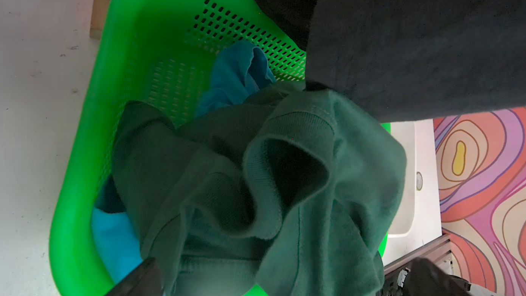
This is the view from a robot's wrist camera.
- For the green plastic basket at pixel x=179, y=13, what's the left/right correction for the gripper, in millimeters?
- 99 millimeters left
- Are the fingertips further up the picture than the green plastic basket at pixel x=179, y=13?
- no
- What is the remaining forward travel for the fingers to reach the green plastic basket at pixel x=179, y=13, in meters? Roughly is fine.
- 0.20 meters
